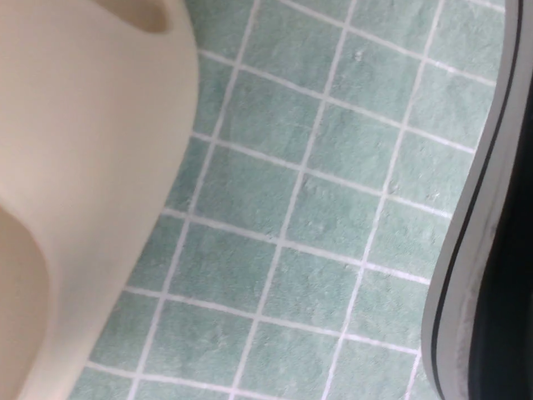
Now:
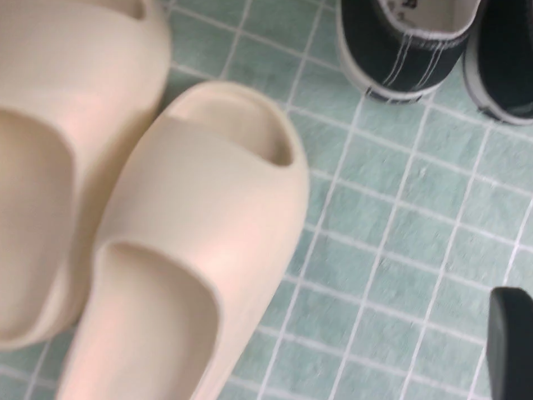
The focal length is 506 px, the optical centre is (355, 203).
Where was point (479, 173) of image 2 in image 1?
[432, 57]
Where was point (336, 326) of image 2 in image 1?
[245, 276]
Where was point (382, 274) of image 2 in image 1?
[307, 201]
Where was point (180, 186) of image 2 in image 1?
out of view
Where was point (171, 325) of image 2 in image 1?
out of view
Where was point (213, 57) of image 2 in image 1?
out of view
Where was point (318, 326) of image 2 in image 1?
[218, 279]
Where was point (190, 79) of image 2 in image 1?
out of view
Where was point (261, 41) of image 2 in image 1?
out of view
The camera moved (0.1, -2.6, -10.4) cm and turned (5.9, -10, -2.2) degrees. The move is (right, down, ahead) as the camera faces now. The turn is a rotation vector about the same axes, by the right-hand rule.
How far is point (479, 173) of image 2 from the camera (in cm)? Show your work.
Match in image 1: (432, 57)
Lens distortion: small
With the camera's turn undone = (432, 57) rotated by (-5.9, 10, 2.2) degrees = (528, 112)
Disparity in y = 112 - 173 = -61 px
Pixels from centre = 112 - 203 = -91 px
Depth = (focal length · move down - pixels from centre · move ahead) / disparity = (506 · (-2.6) - (-91) · (-10.4)) / (-61) = (-1315.6 - 946.4) / (-61) = -2262 / (-61) = 37.1 cm
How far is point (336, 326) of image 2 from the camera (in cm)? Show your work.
Match in image 1: (245, 276)
Lens distortion: small
With the camera's turn undone = (245, 276) rotated by (-5.9, 10, 2.2) degrees = (330, 325)
Disparity in x = 330 - 336 = -6 px, too small to triangulate
Depth ≈ 36.2 cm
